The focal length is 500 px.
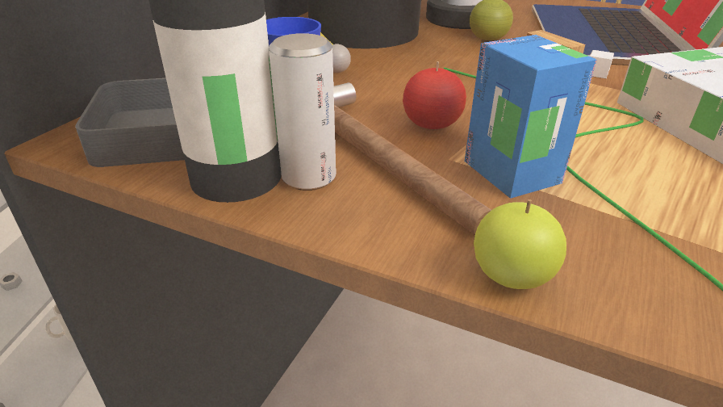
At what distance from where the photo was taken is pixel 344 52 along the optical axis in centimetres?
70.8

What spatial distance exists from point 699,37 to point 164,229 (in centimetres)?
87.4

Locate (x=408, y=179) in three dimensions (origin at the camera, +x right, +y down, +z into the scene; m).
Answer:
(0.044, -0.022, 0.466)

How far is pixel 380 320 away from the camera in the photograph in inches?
59.10

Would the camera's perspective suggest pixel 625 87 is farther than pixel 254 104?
Yes

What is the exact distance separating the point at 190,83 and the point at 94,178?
0.174 metres

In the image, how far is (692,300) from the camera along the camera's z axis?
0.362m

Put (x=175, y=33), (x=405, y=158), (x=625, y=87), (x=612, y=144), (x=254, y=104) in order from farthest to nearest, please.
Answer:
(x=625, y=87) → (x=612, y=144) → (x=405, y=158) → (x=254, y=104) → (x=175, y=33)

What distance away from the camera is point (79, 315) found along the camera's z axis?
2.233 ft

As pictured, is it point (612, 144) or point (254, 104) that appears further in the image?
point (612, 144)

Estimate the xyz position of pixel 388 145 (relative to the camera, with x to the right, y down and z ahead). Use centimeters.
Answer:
(2.7, -5.7, 49.8)

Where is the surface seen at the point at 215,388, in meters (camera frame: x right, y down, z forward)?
(-0.304, 0.386, 1.050)

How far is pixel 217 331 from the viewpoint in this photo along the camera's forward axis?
1.001m

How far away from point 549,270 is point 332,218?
7.31 inches

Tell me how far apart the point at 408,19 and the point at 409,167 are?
0.450 m

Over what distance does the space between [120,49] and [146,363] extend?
0.501 m

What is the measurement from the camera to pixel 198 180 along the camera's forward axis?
456mm

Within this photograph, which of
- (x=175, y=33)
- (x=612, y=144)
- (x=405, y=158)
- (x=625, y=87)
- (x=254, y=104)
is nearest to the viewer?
(x=175, y=33)

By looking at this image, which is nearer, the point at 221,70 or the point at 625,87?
the point at 221,70

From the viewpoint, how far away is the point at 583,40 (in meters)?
0.824

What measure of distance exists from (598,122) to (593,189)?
16.3cm

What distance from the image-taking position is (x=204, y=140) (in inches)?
16.74

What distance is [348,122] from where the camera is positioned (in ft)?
1.781
